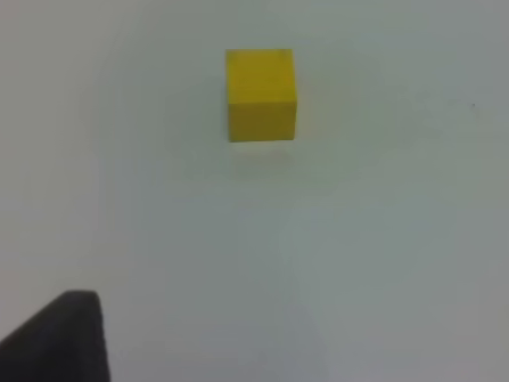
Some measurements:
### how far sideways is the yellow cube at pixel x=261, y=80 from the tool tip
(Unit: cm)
left by 3.3 centimetres

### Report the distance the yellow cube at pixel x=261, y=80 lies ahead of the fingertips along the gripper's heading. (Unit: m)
approx. 0.266 metres

